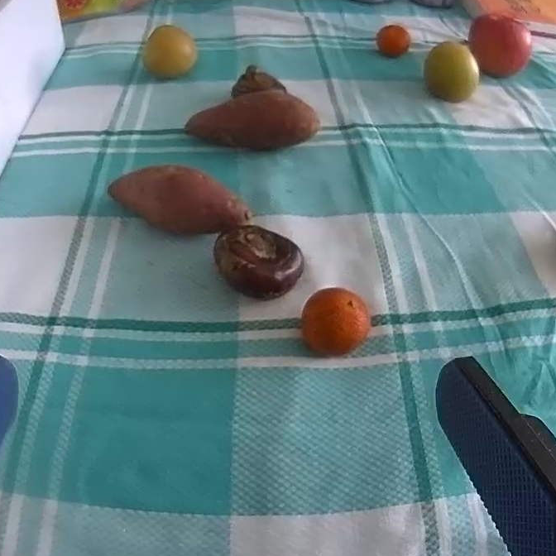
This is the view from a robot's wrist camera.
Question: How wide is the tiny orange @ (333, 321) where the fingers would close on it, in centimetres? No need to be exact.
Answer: Roughly 3cm

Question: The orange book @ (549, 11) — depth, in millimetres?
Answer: Roughly 533mm

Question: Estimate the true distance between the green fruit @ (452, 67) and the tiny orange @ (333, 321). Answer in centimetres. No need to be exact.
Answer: Roughly 27cm

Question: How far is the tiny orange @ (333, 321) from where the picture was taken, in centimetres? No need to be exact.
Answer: Roughly 22cm

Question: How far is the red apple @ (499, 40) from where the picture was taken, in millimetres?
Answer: Roughly 412mm

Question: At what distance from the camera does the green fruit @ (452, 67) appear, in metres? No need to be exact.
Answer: Roughly 0.38m

